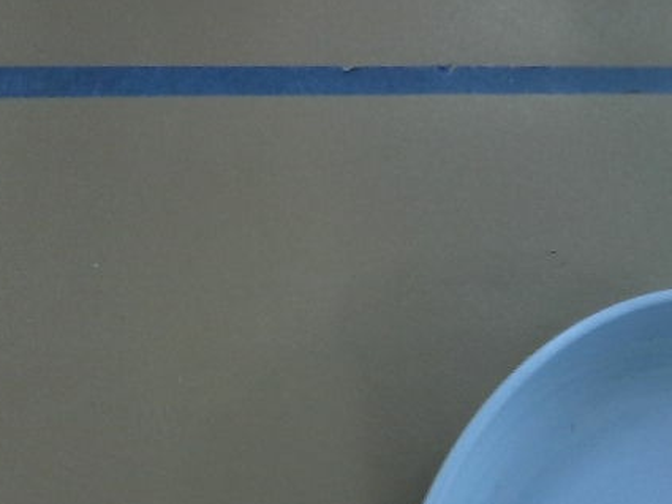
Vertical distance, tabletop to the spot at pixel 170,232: 0.0 centimeters.
